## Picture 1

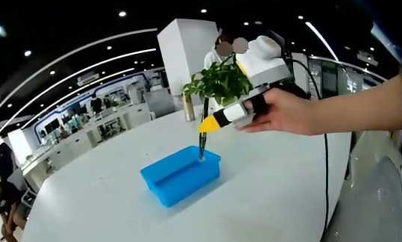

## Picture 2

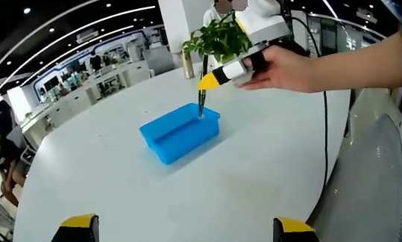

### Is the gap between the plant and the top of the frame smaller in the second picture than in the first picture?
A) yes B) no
A)

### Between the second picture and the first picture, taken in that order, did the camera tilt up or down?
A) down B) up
B)

